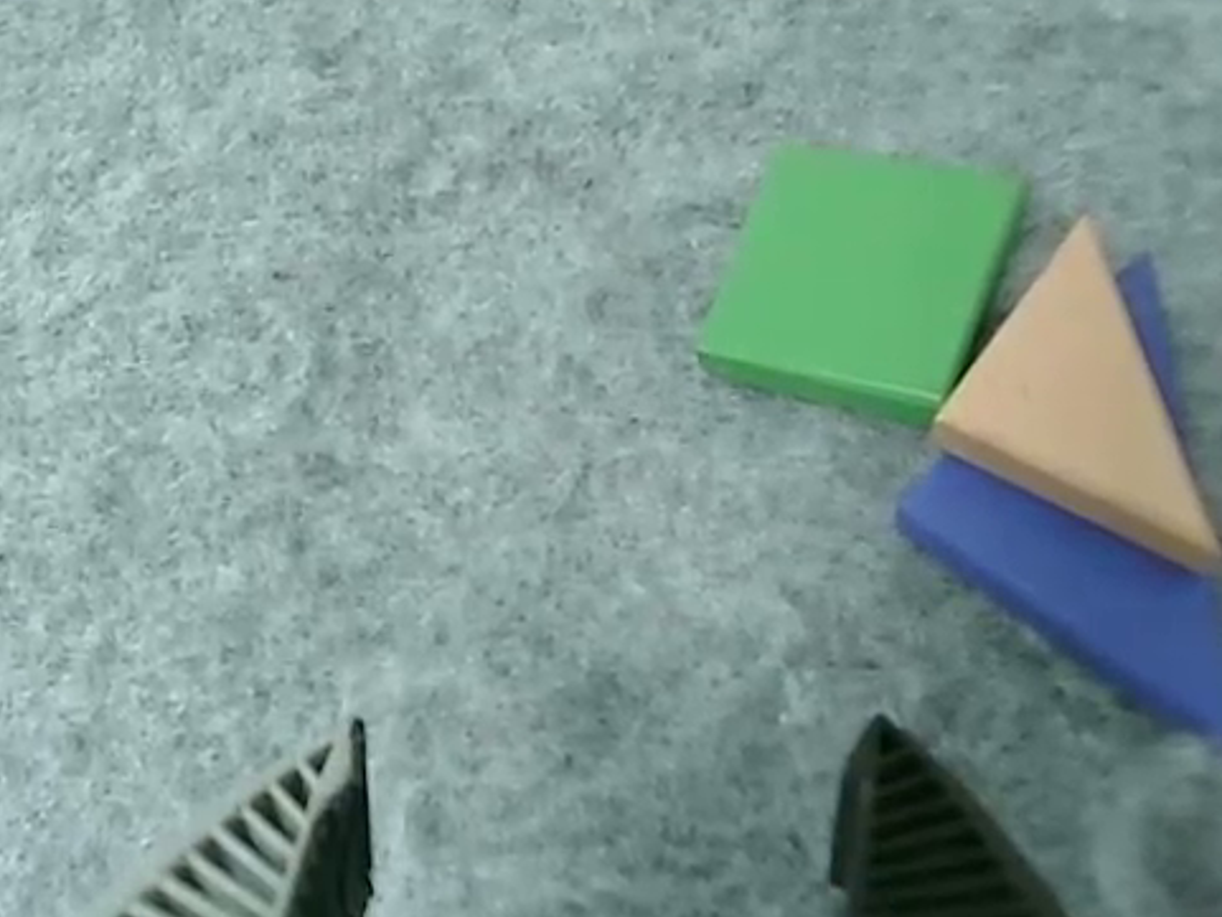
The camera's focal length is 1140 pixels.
1. Does the green square fit in 0.074 m of space side to side? Reply YES or NO.
YES
2. How far from the camera would you say the tan triangle @ x=1058, y=412 is? Reply in plain English.
As far as I can tell, the tan triangle @ x=1058, y=412 is 0.142 m from the camera.
3. Could you work out the distance between the green square @ x=859, y=280 and the tan triangle @ x=1058, y=412? Reply in plain English.
The distance separating the green square @ x=859, y=280 and the tan triangle @ x=1058, y=412 is roughly 0.035 m.
